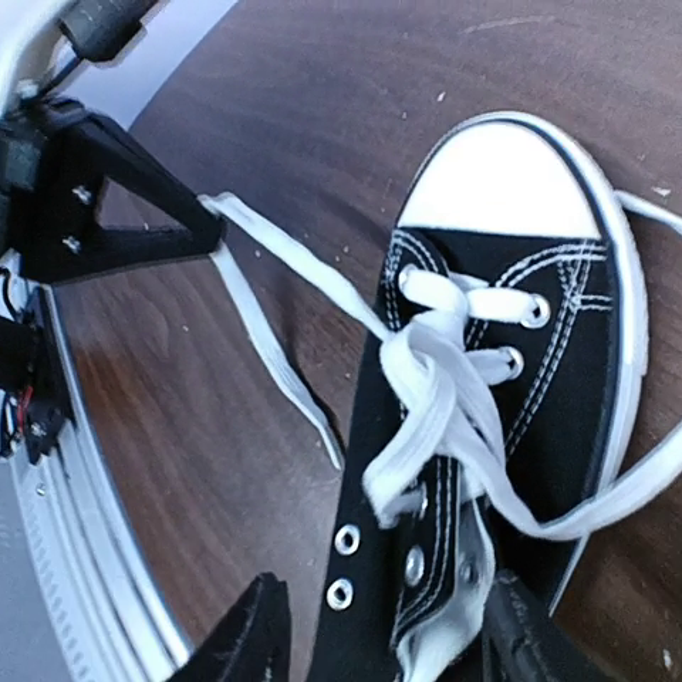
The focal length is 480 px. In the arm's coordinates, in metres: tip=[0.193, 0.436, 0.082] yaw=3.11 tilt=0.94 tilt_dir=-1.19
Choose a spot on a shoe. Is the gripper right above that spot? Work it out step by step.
Shoe: at (503, 365)
Going straight down, the gripper lands at: (426, 586)
Gap right in the picture ≈ 0.021 m
Gap up in the picture ≈ 0.059 m
Picture right, in the arm's axes = (cos(yaw), sin(yaw)) = (cos(3.11), sin(3.11)) = (-1.000, 0.032)
Picture up, in the arm's axes = (-sin(yaw), cos(yaw)) = (-0.032, -1.000)
Move = gap right × picture right + gap up × picture up = 0.021 × (-1.000, 0.032) + 0.059 × (-0.032, -1.000) = (-0.023, -0.058) m
New position = tip + move = (0.193, 0.436) + (-0.023, -0.058) = (0.170, 0.378) m
Length of the move = √((-0.023)² + (-0.058)²) = 0.062 m
Lined up (within 0.02 m)? 0.062 ≥ 0.02, so no
